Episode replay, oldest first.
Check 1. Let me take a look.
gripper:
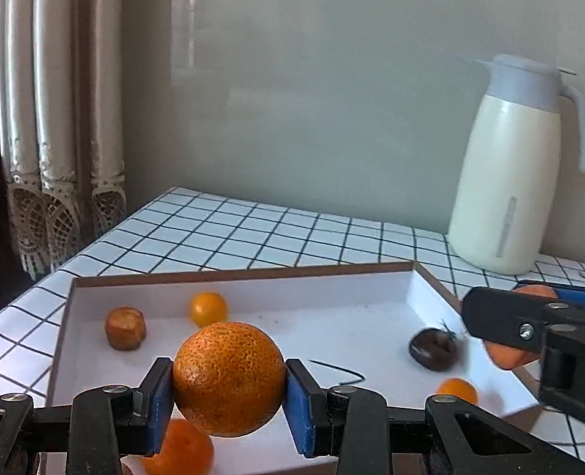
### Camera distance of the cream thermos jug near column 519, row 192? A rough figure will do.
0.50 m

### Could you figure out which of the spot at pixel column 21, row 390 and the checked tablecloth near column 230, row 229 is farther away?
The checked tablecloth near column 230, row 229

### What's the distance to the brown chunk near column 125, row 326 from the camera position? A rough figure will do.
0.33 m

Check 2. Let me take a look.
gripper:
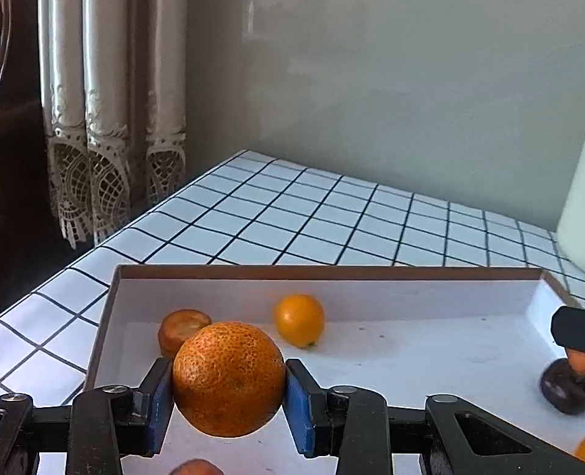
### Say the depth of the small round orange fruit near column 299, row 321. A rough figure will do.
0.28 m

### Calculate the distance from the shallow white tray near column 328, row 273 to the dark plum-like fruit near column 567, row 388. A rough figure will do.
0.18 m

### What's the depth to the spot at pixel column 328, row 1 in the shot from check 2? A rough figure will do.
0.52 m

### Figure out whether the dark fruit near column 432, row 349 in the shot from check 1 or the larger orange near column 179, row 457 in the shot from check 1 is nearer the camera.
The larger orange

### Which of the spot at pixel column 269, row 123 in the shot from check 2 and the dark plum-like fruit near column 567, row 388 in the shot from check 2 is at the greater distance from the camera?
The spot at pixel column 269, row 123 in the shot from check 2

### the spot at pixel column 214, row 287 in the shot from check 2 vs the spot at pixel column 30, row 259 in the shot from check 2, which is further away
The spot at pixel column 30, row 259 in the shot from check 2

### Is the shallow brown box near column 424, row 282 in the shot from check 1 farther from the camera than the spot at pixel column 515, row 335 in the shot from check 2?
Yes

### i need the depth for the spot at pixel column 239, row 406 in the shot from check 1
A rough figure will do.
0.12 m

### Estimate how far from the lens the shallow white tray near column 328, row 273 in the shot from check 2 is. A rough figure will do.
0.30 m

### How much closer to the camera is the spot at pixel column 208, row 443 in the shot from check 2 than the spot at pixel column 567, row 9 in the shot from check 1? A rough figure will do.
0.29 m

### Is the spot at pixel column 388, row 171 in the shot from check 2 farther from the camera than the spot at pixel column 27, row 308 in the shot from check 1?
Yes

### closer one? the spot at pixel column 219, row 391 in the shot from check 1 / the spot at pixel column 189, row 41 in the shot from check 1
The spot at pixel column 219, row 391 in the shot from check 1

